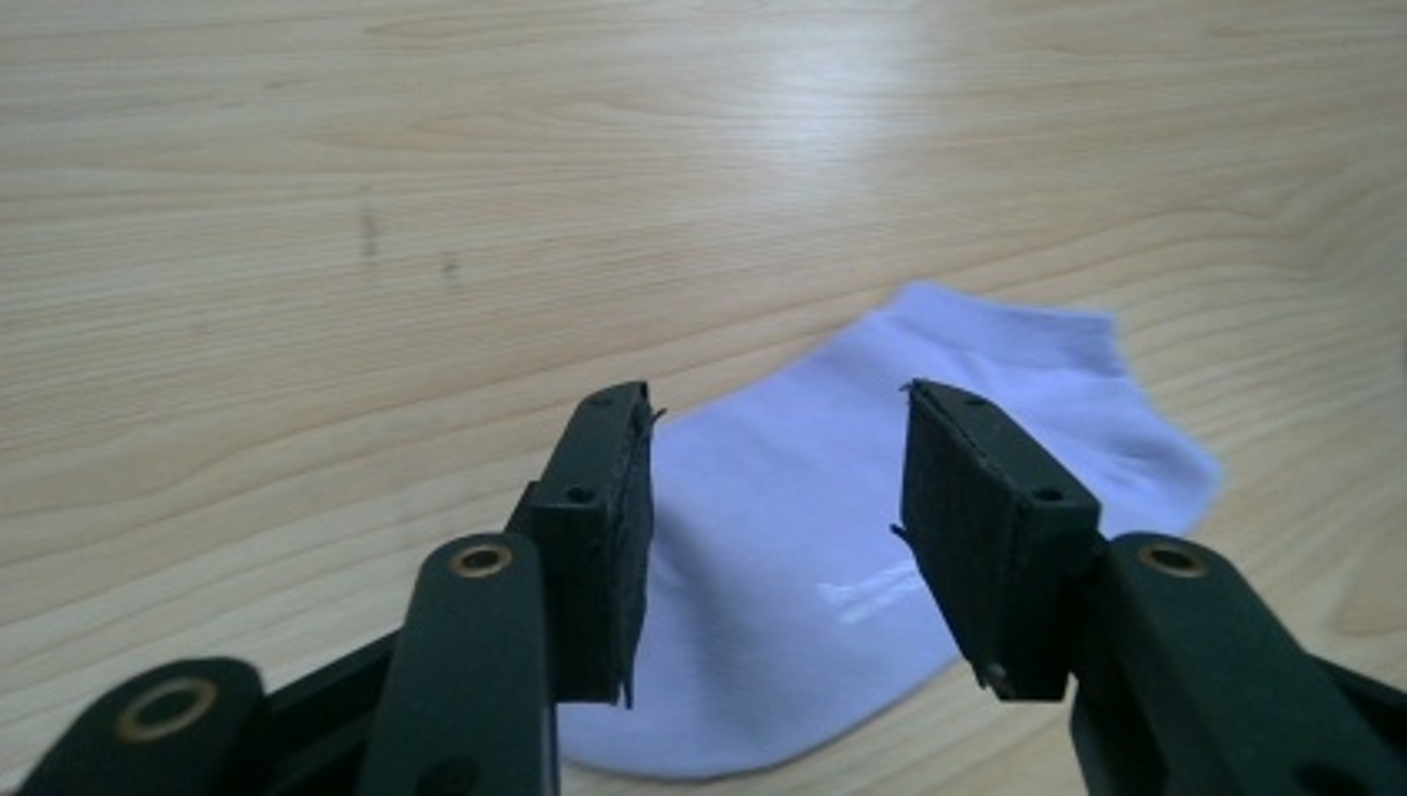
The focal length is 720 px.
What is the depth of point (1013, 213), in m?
0.25
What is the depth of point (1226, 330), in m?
0.23
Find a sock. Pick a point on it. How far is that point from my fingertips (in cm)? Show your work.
Where the fingertips would meet: pixel (765, 446), depth ≈ 11.4 cm
Sock: pixel (794, 638), depth ≈ 15.5 cm
Forward = object depth − fingertip depth = 15.5 − 11.4 = 4.1 cm
Right of the fingertips ≈ 1.0 cm
Down from the fingertips ≈ 4.4 cm
Distance = √(forward² + right² + down²) = √(4.1² + 1.0² + 4.4²) = 6.1 cm
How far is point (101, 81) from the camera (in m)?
0.23
